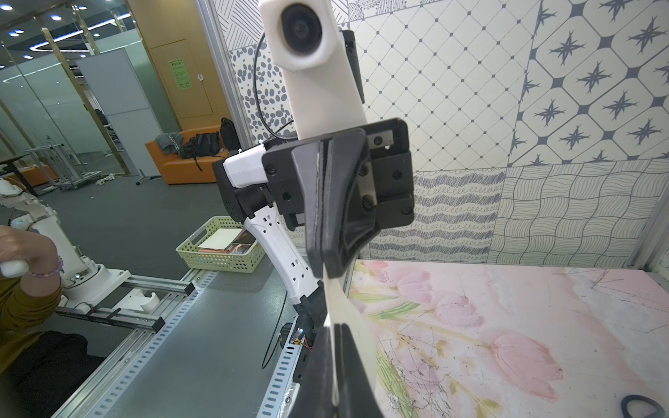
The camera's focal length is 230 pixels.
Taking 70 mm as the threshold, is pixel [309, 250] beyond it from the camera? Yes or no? Yes
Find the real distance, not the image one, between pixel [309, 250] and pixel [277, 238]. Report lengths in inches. 16 in
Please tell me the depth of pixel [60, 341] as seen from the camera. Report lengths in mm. 704 mm
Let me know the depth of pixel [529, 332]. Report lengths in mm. 496 mm
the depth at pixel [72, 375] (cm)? 64 cm
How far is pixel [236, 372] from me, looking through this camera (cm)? 53 cm
